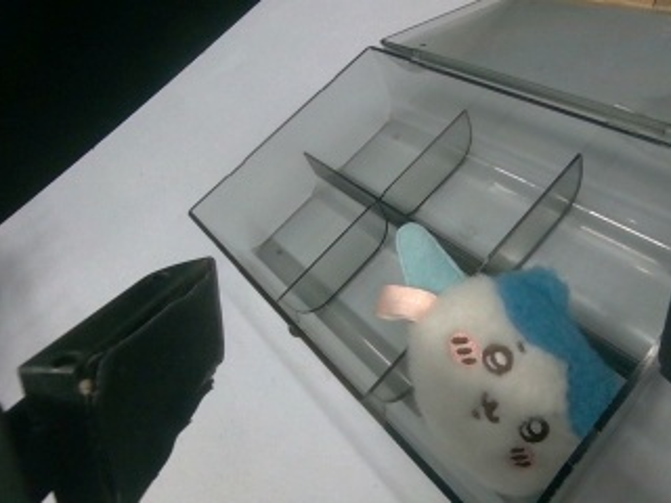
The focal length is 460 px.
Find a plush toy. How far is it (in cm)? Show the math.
Pixel: (516, 384)
Endpoints: (414, 392), (566, 303)
Apparent size = sqrt((566 - 414)^2 + (392 - 303)^2) = 176 px
Actual size: about 5.1 cm
Distance = focal length * actual size / apparent size = 460 * 5.1 / 176 = 13.3 cm
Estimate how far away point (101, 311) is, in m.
0.066
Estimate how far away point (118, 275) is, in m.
0.273
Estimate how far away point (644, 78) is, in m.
0.212
